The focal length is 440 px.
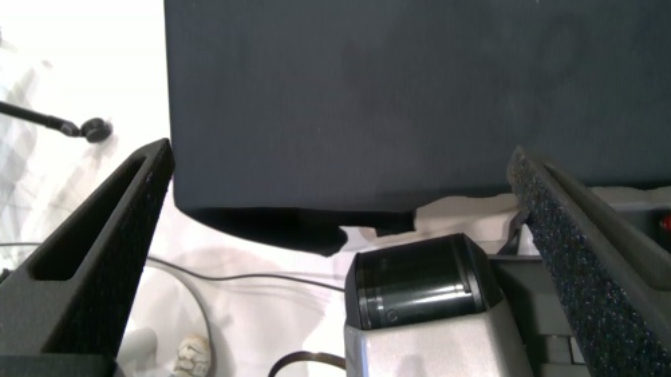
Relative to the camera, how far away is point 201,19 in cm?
43.0

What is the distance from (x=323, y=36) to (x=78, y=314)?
0.361m

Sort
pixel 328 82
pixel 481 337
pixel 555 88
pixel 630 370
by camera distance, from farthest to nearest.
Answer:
1. pixel 328 82
2. pixel 555 88
3. pixel 481 337
4. pixel 630 370

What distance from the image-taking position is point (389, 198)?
15.09 inches

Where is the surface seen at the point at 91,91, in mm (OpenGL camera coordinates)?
(-846, 337, -1433)

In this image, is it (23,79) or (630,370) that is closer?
(630,370)

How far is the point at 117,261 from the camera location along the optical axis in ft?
0.284

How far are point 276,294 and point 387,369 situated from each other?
3.394ft

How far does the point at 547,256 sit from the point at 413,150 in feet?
0.873

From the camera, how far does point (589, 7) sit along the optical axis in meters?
0.333

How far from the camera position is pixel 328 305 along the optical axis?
1.185 m

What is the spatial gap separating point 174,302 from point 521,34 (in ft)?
4.157

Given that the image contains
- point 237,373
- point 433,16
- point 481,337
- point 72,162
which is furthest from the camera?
point 72,162

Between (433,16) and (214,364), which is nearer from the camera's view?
(433,16)

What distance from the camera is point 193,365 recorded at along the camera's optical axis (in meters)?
1.238

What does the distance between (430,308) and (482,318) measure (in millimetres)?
26

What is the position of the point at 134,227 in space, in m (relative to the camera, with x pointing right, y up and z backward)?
(-0.045, -0.009, -0.095)

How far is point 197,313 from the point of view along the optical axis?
51.37 inches

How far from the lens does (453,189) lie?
14.36 inches

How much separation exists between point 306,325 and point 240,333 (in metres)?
0.213

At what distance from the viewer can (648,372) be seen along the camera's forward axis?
0.253ft

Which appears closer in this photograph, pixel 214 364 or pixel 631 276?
pixel 631 276

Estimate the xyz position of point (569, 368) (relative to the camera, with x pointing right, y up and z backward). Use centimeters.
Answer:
(17.2, -13.2, -33.6)
